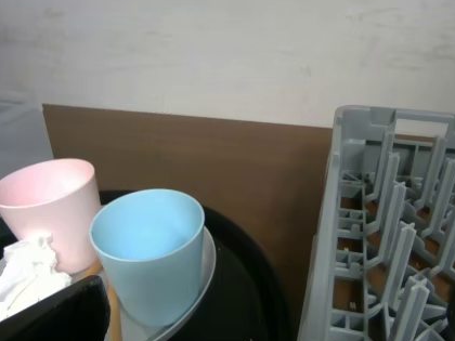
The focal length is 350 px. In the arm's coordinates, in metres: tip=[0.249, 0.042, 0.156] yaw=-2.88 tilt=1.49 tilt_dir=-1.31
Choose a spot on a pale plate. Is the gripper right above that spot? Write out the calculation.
Pale plate: pixel (144, 337)
Where the gripper would land: below the image
Gap right in the image ≈ -0.094 m
Gap up in the image ≈ 0.096 m
Image right, in the arm's axes = (cos(yaw), sin(yaw)) = (cos(-2.88), sin(-2.88)) = (-0.966, -0.259)
Image up, in the arm's axes = (-sin(yaw), cos(yaw)) = (0.259, -0.966)
Move = gap right × image right + gap up × image up = -0.094 × (-0.966, -0.259) + 0.096 × (0.259, -0.966) = (0.116, -0.068) m
New position = tip + move = (0.249, 0.042) + (0.116, -0.068) = (0.365, -0.026) m
Distance to move = √(0.116² + (-0.068)²) = 0.134 m
Lined up (within 0.02 m)? 0.134 ≥ 0.02, so no
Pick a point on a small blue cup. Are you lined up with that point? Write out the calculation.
Small blue cup: pixel (147, 227)
Where the gripper would land: below the image
Gap right in the image ≈ -0.100 m
Gap up in the image ≈ 0.151 m
Image right, in the arm's axes = (cos(yaw), sin(yaw)) = (cos(-2.88), sin(-2.88)) = (-0.966, -0.259)
Image up, in the arm's axes = (-sin(yaw), cos(yaw)) = (0.259, -0.966)
Move = gap right × image right + gap up × image up = -0.100 × (-0.966, -0.259) + 0.151 × (0.259, -0.966) = (0.136, -0.120) m
New position = tip + move = (0.249, 0.042) + (0.136, -0.120) = (0.385, -0.078) m
Distance to move = √(0.136² + (-0.120)²) = 0.181 m
Lined up (within 0.02 m)? 0.181 ≥ 0.02, so no
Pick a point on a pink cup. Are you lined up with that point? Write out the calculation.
Pink cup: pixel (63, 206)
Where the gripper would land: below the image
Gap right in the image ≈ -0.162 m
Gap up in the image ≈ 0.151 m
Image right, in the arm's axes = (cos(yaw), sin(yaw)) = (cos(-2.88), sin(-2.88)) = (-0.966, -0.259)
Image up, in the arm's axes = (-sin(yaw), cos(yaw)) = (0.259, -0.966)
Move = gap right × image right + gap up × image up = -0.162 × (-0.966, -0.259) + 0.151 × (0.259, -0.966) = (0.196, -0.104) m
New position = tip + move = (0.249, 0.042) + (0.196, -0.104) = (0.445, -0.062) m
Distance to move = √(0.196² + (-0.104)²) = 0.222 m
Lined up (within 0.02 m)? 0.222 ≥ 0.02, so no
